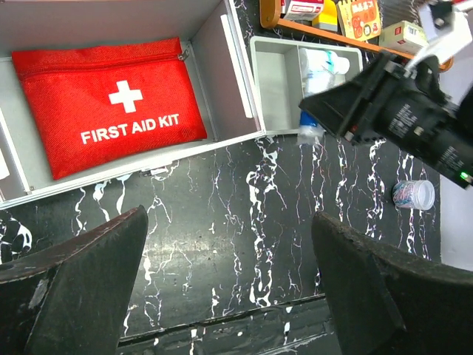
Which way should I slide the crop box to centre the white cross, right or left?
Left
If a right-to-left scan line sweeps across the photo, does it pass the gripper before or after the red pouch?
Before
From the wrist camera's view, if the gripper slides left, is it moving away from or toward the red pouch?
Toward
